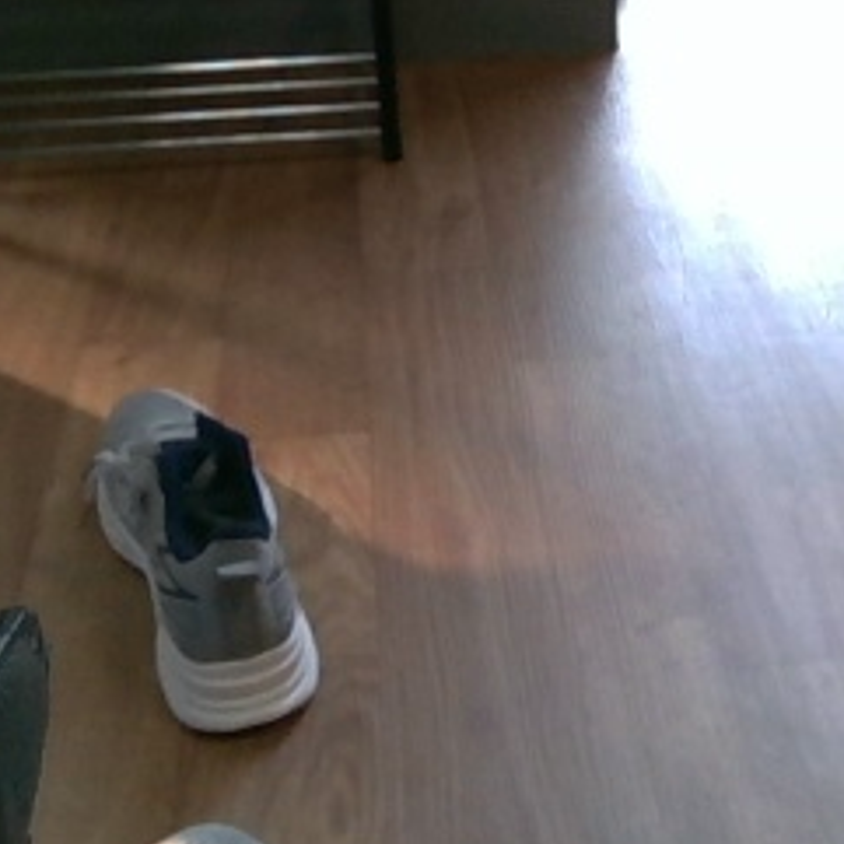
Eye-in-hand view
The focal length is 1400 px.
Question: Look at the grey sneaker seen at (183, 502). Is the rack seen at (316, 99) closer to the camera than that, or farther?
Answer: farther

Question: is the grey sneaker seen at (183, 502) too wide for a gripper opening of 10 cm? Return a boolean.
Answer: false

Question: Identify the direction, left or right, in which the grey sneaker seen at (183, 502) must move to be horizontally centred in the picture.
Answer: right

